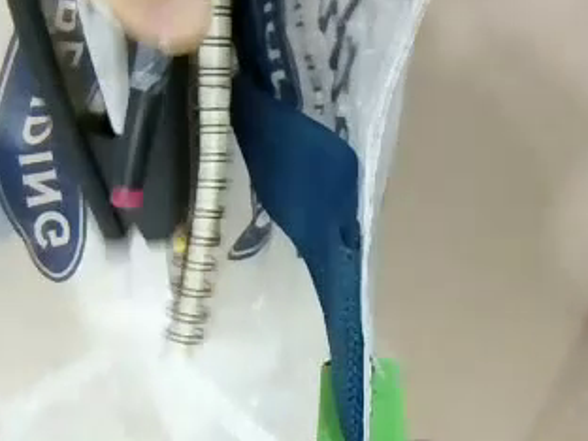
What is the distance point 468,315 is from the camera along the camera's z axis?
0.31m

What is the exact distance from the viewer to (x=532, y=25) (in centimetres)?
28.1

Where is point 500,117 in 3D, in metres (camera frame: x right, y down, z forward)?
(0.091, -0.046, 0.291)

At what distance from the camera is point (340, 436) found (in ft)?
0.39

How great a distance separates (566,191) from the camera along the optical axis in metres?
0.29

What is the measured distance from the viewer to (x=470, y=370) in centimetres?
31.1

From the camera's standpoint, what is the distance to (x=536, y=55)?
28.3cm

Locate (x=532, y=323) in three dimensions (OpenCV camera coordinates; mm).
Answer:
(110, 48, 301)

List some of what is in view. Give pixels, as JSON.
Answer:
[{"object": "blue handle strip", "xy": [328, 193]}]

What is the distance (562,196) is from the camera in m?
0.29

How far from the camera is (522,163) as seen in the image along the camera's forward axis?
292mm
